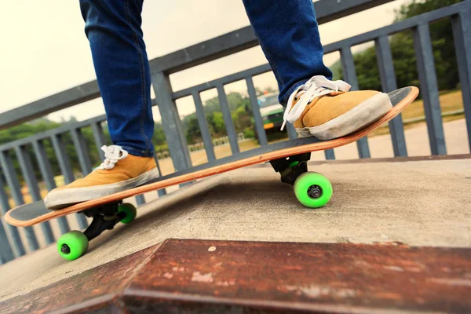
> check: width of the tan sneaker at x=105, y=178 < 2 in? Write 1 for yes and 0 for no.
0
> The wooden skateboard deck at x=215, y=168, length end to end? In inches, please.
Around 28.8 in.
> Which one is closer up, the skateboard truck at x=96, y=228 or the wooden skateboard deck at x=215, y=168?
The wooden skateboard deck.
